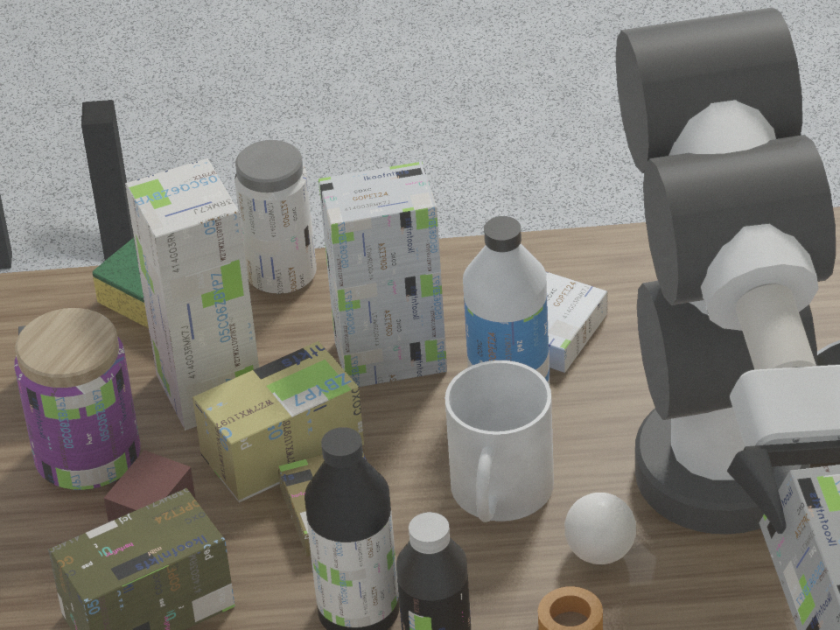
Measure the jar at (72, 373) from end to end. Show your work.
Real span ≈ 15.0 cm
Edge pixels: (59, 310), (96, 486)
Apparent span = √((96 - 59)² + (486 - 310)²) = 180 px
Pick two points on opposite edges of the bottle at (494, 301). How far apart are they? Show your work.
Real span ≈ 6.9 cm
Edge pixels: (463, 302), (547, 300)
Apparent span = √((547 - 463)² + (302 - 300)²) = 84 px
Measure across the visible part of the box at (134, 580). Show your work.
Real span ≈ 14.5 cm
Edge pixels: (62, 613), (224, 541)
Apparent span = √((224 - 62)² + (613 - 541)²) = 177 px
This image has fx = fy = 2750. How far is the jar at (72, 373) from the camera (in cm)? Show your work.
Distance from the camera = focal length × real span / apparent span = 2750 × 15.0 / 180 = 229.2 cm
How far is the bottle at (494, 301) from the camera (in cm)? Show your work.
Distance from the camera = focal length × real span / apparent span = 2750 × 6.9 / 84 = 225.9 cm
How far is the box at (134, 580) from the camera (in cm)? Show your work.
Distance from the camera = focal length × real span / apparent span = 2750 × 14.5 / 177 = 225.3 cm
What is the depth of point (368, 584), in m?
2.10
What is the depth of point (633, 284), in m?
2.42
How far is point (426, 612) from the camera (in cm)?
207.0
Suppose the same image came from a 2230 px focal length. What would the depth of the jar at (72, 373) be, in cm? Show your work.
Distance from the camera = focal length × real span / apparent span = 2230 × 15.0 / 180 = 185.8 cm
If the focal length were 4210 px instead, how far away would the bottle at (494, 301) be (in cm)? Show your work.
Distance from the camera = focal length × real span / apparent span = 4210 × 6.9 / 84 = 345.8 cm
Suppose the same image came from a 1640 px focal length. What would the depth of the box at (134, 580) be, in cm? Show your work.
Distance from the camera = focal length × real span / apparent span = 1640 × 14.5 / 177 = 134.4 cm
